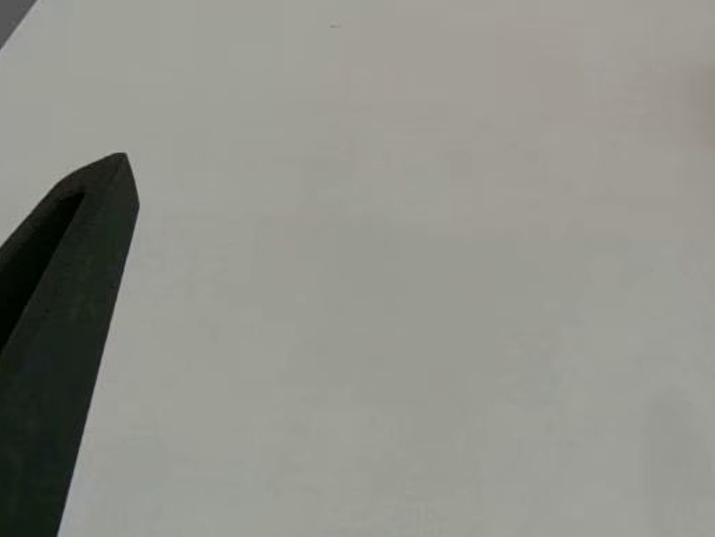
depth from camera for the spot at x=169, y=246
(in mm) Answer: 386 mm.
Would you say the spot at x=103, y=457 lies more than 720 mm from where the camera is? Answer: No.
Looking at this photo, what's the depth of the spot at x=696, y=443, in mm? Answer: 322 mm.
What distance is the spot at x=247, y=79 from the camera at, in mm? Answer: 468 mm.
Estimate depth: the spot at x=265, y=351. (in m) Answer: 0.348 m.
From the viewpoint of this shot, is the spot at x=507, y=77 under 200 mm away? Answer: No.
